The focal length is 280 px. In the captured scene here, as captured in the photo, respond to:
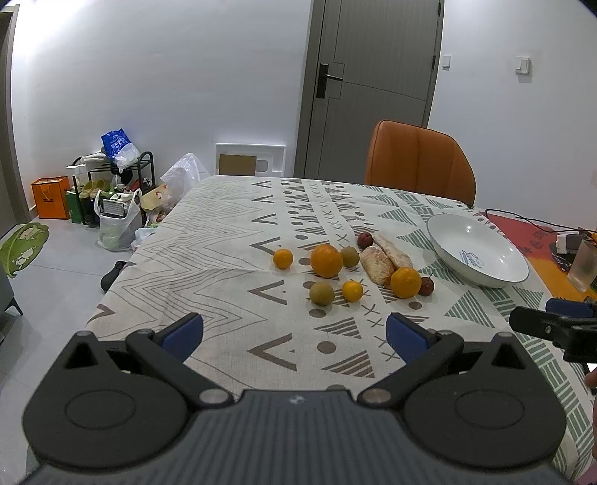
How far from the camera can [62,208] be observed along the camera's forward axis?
167.2cm

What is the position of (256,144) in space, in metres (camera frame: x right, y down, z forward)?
(-0.261, -0.684, 1.713)

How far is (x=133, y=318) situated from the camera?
0.25 metres

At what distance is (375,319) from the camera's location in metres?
0.30

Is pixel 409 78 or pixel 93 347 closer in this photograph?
pixel 93 347

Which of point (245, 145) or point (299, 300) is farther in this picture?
point (245, 145)

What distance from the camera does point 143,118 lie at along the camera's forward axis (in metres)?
1.55

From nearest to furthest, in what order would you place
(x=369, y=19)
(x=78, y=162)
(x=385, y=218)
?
(x=385, y=218) < (x=369, y=19) < (x=78, y=162)

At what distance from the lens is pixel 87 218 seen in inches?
65.12

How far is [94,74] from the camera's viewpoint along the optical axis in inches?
50.85

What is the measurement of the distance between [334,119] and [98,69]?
1765 millimetres

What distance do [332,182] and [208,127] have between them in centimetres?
136.1

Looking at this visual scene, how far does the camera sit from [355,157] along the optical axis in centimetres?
181.5

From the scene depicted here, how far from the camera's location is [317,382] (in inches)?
8.77

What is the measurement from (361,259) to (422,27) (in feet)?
6.37

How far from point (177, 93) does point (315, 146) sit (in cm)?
100.3

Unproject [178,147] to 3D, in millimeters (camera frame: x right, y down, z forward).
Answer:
(-802, -699, 1691)

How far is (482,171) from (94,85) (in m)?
2.55

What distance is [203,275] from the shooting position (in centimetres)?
32.5

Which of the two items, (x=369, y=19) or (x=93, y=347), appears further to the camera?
(x=369, y=19)

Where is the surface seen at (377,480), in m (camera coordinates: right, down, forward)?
(0.014, 0.040, 0.034)

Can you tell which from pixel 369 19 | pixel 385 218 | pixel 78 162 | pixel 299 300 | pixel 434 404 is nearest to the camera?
pixel 434 404

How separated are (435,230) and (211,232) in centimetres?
37.5
